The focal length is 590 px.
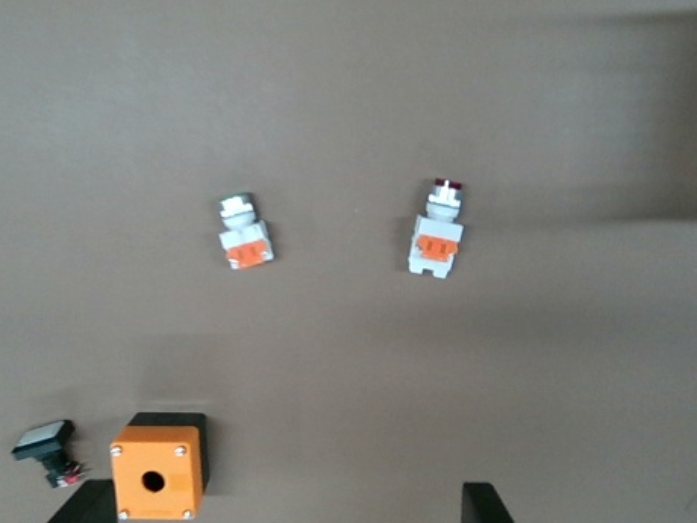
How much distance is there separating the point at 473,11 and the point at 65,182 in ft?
1.259

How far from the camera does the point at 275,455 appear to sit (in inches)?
22.54

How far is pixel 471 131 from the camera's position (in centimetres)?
52.0

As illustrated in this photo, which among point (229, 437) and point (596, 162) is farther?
point (229, 437)

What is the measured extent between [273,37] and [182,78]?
0.085 meters

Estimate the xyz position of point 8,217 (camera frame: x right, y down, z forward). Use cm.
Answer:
(-31.1, -4.0, 52.5)

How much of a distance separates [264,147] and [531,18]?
0.249 m

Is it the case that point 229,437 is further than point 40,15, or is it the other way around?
point 229,437

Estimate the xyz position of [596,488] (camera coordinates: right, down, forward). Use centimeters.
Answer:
(24.7, 22.8, 58.2)

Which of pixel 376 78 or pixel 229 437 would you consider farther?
pixel 229 437

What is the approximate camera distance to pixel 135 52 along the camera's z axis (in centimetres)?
50.3

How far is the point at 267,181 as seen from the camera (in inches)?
20.66

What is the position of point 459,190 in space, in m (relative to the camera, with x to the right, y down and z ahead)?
(0.094, -0.060, 0.507)

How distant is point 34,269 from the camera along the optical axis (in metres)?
0.535

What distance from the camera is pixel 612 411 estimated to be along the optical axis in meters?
0.568

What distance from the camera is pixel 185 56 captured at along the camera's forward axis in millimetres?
505

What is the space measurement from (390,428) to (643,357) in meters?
0.249

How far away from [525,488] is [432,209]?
301mm

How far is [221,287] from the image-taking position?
1.775 ft

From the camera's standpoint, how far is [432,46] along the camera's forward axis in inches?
19.97

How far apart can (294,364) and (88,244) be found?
0.221m
